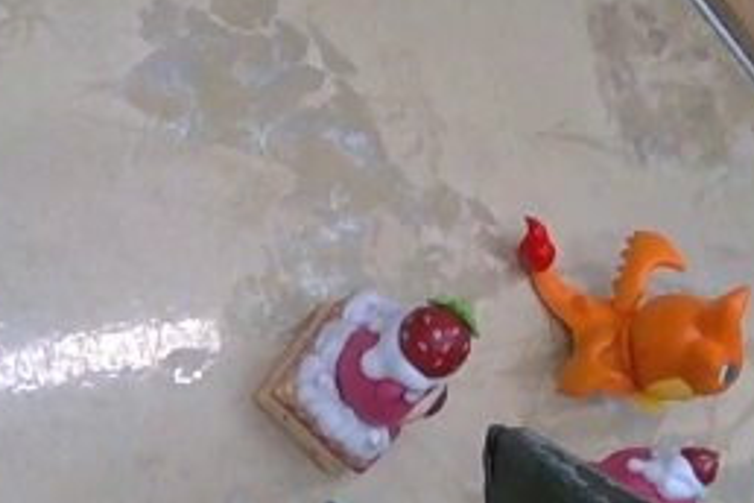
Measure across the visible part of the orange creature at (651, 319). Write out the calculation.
Physical span ≈ 6.9 cm
Endpoints: (549, 307), (740, 330)
Span in the image = √((740 − 549)² + (330 − 307)²) = 192 px
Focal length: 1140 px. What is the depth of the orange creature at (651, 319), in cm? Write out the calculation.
Depth = focal length × physical span / span in the image = 1140 × 6.9 / 192 = 41.0 cm
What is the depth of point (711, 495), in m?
0.452
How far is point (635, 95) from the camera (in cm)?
50.0
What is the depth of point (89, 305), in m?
0.357
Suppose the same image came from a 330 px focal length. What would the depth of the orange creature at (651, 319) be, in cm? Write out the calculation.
Depth = focal length × physical span / span in the image = 330 × 6.9 / 192 = 11.9 cm
